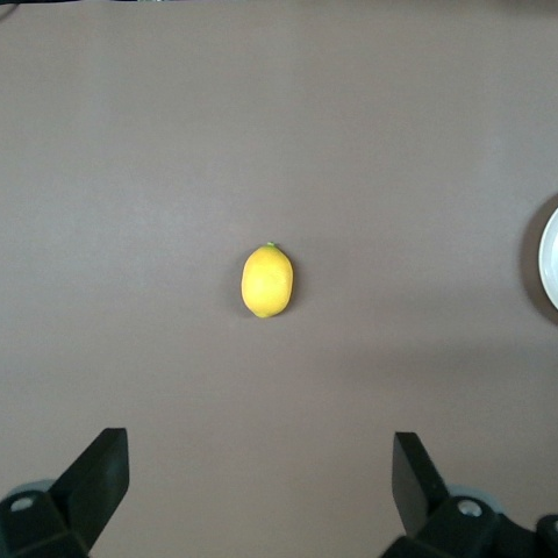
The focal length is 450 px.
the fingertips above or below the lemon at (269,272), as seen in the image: below
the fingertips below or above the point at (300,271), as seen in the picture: below
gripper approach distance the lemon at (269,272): 14.8 inches
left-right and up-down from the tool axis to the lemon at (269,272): 0.6 inches to the left; 1.7 inches up
